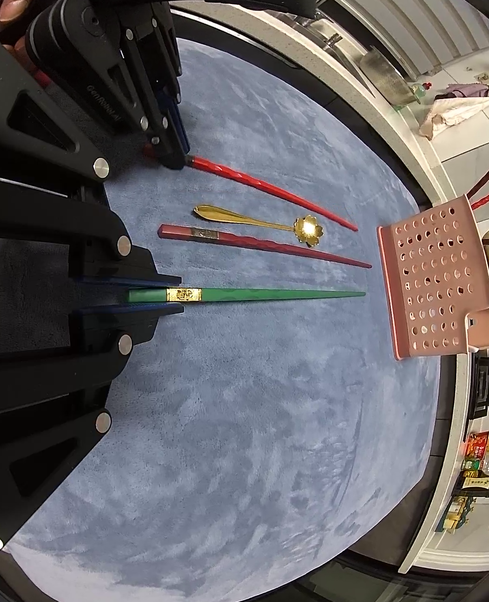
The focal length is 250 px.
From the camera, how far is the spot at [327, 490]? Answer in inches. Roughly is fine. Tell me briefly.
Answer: Roughly 7 in.
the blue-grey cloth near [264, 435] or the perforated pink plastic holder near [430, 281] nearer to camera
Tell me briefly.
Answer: the blue-grey cloth
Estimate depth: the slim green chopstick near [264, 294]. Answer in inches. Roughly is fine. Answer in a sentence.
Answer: The slim green chopstick near [264, 294] sits about 7 in away.
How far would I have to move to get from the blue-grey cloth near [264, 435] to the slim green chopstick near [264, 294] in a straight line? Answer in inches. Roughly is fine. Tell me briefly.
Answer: About 4 in.
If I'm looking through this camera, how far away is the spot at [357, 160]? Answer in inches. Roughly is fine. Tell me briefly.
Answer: Roughly 13 in from the viewpoint.
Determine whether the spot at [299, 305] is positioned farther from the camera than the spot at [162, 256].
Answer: Yes.
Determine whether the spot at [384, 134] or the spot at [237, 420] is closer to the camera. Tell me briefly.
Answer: Going with the spot at [237, 420].
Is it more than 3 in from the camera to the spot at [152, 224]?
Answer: Yes.
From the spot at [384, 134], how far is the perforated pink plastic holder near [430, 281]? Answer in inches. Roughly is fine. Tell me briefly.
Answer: Estimated: 16 in.
